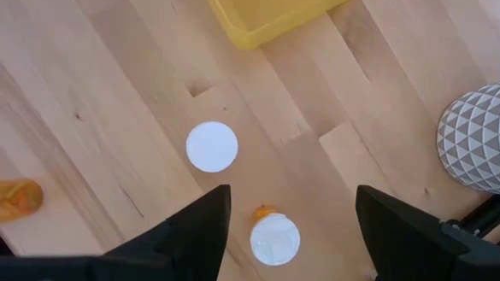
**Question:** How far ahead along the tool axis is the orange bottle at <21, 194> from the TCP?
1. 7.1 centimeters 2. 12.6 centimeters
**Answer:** 2. 12.6 centimeters

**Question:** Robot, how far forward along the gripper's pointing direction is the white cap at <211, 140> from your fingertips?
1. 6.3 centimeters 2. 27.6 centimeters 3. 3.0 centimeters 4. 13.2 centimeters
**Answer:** 4. 13.2 centimeters

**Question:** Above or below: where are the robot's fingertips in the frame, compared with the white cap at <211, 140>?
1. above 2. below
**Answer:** 2. below

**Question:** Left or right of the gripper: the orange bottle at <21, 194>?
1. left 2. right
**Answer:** 1. left

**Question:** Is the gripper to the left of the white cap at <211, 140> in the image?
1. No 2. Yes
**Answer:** 1. No

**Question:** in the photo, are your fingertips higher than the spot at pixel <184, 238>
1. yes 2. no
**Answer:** 1. yes

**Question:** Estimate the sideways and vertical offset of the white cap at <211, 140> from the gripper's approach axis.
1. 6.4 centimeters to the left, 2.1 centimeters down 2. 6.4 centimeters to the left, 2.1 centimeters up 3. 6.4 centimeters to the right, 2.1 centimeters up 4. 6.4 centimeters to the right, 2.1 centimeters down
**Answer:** 1. 6.4 centimeters to the left, 2.1 centimeters down

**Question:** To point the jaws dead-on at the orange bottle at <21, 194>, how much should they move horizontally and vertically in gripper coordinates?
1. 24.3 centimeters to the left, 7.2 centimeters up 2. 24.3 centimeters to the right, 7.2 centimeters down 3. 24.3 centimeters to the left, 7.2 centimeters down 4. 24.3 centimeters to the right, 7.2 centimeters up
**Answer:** 3. 24.3 centimeters to the left, 7.2 centimeters down

